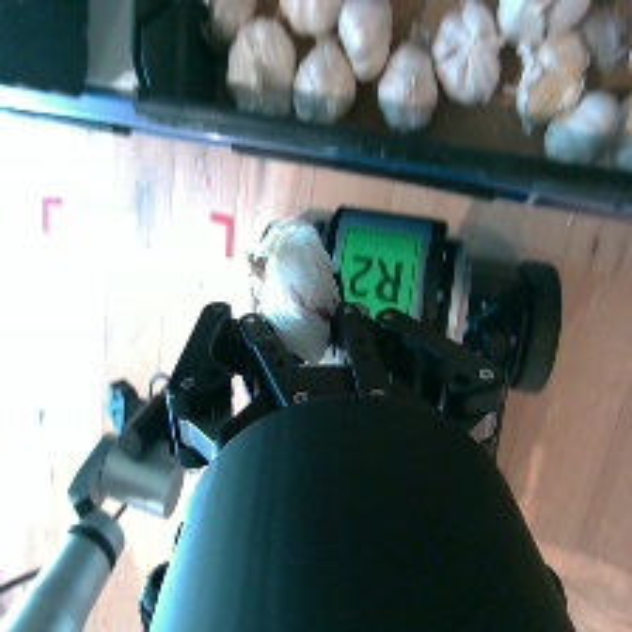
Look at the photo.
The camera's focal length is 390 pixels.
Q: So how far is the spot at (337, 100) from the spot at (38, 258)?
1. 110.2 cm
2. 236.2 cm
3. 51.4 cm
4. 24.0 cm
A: 1.
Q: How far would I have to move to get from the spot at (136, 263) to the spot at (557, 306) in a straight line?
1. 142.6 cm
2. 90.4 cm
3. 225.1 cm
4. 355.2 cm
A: 2.
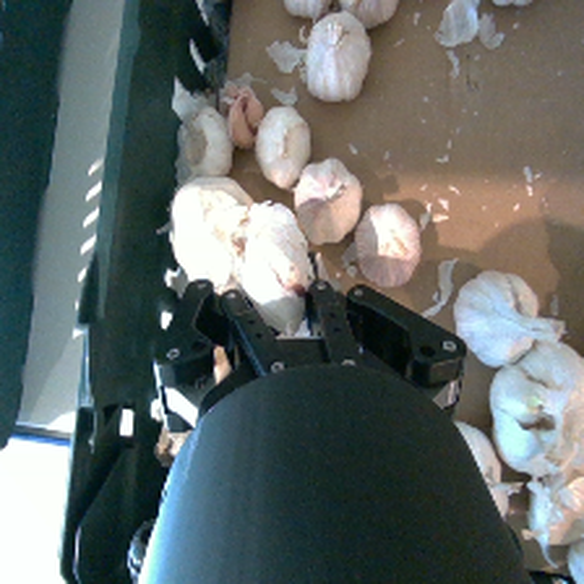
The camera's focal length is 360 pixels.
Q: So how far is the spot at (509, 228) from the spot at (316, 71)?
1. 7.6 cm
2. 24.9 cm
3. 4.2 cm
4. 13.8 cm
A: 4.
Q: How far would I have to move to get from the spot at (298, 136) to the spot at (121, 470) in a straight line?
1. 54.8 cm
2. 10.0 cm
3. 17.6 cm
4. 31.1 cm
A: 3.
